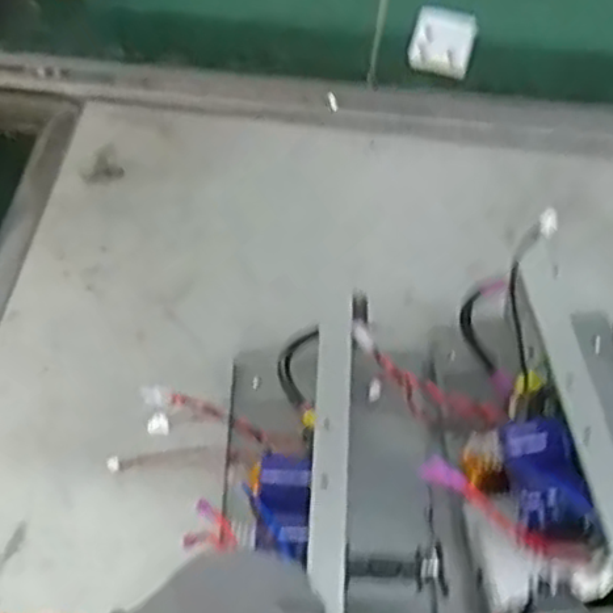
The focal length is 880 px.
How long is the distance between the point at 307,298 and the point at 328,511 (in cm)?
30.7

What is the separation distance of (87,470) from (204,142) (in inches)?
13.31

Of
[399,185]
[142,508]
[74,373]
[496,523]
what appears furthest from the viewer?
[399,185]

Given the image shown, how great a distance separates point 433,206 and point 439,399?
0.729 feet

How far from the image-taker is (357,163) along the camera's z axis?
2.749 feet

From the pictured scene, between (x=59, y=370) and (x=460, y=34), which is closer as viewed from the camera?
(x=59, y=370)

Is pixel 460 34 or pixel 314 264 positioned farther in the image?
pixel 460 34

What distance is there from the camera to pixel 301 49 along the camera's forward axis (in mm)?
918

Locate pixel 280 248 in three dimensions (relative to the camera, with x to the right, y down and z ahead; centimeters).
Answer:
(-2.4, -5.2, 80.2)

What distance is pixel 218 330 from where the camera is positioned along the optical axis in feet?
2.507

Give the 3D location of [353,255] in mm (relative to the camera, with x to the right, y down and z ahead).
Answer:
(43, -46, 793)

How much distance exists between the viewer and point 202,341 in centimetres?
75.8

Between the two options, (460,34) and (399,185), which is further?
(460,34)

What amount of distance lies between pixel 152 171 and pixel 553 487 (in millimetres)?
486

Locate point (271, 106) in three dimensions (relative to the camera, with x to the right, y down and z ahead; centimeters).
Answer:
(-3.5, -19.6, 87.0)

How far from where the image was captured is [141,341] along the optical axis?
761 mm

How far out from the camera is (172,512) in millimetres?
663

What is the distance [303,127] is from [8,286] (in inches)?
12.33

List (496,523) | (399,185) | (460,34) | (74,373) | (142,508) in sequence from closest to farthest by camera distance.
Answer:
(496,523)
(142,508)
(74,373)
(399,185)
(460,34)

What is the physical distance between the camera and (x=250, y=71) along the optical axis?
0.909 metres

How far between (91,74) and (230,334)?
34.7 centimetres

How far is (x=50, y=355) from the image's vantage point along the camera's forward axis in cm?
75.2

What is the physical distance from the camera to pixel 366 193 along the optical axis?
0.821 m
